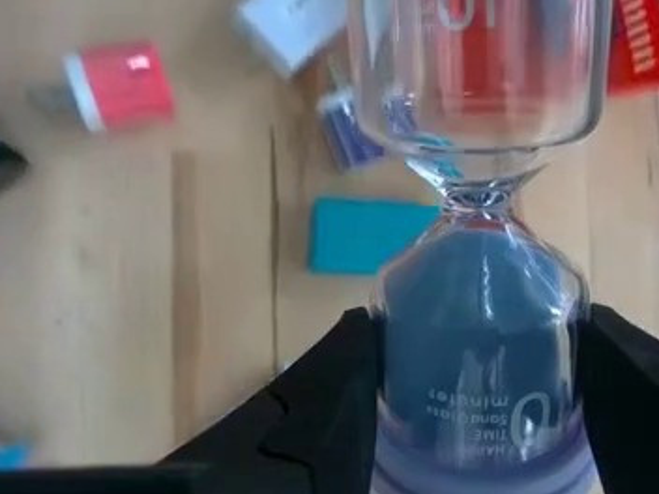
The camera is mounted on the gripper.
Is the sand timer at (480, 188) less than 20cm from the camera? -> yes
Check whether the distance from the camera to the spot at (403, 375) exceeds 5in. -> no
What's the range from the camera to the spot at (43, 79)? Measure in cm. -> 28.0cm, roughly.
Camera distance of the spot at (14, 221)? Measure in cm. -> I'd estimate 27.7cm.
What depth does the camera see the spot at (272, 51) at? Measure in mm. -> The spot at (272, 51) sits about 278mm away.
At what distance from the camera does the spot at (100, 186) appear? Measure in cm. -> It's roughly 28.3cm from the lens.
